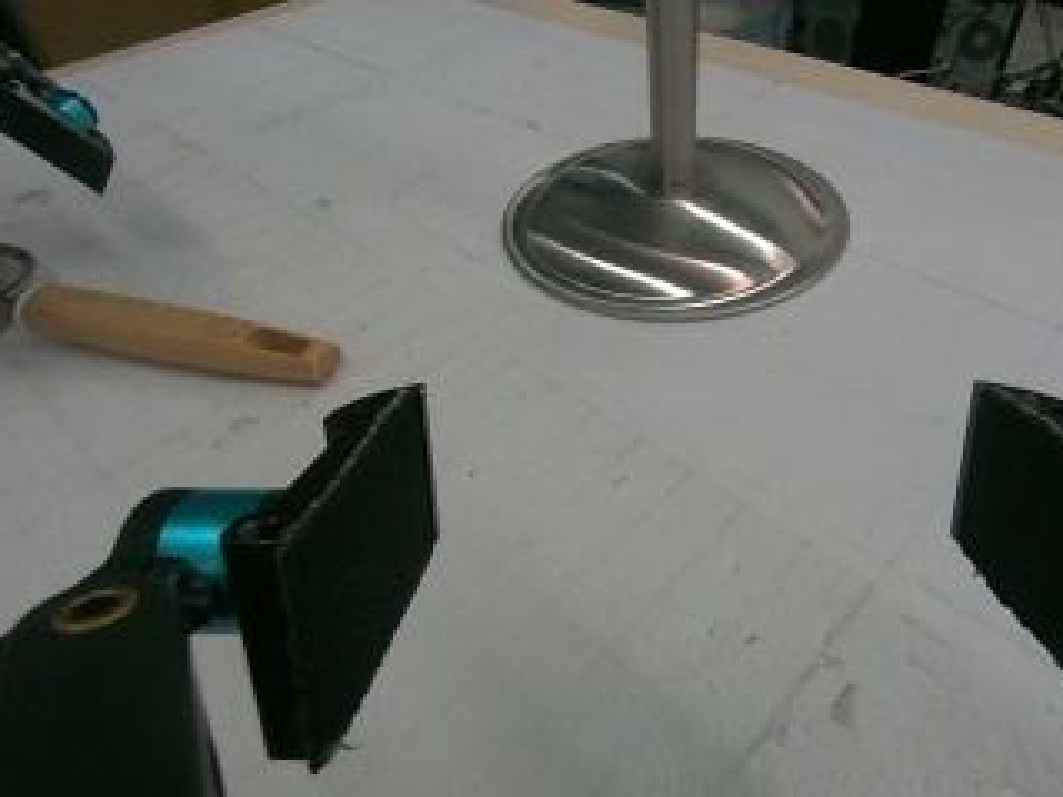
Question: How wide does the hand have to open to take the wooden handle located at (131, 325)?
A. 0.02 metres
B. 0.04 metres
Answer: A. 0.02 metres

